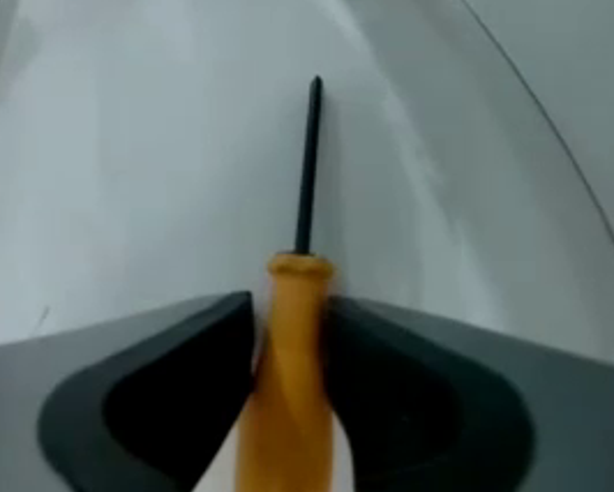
<question>Tell me the distance between the open white drawer near [130, 77] and the spot at pixel [252, 148]. Report lengths in cm.</question>
<answer>8.0</answer>
<question>Looking at this photo, what's the depth of the spot at pixel [398, 15] (cm)?</question>
<answer>15.4</answer>
<question>Find the distance between the screwdriver near [287, 412] and the camera. Report lengths in cm.</question>
<answer>11.0</answer>
<question>What is the distance between the camera and the spot at pixel [252, 148] (cm)?</question>
<answer>14.4</answer>
<question>How far away does the spot at pixel [490, 158] sit from the point where this was shot (cm)?</question>
<answer>13.9</answer>
<question>How far away does the open white drawer near [130, 77] sit from the point where this was shot (cm)?</question>
<answer>15.1</answer>
<question>Give the depth of the spot at pixel [21, 183] relative to the camera. Report lengths in cm.</question>
<answer>14.2</answer>
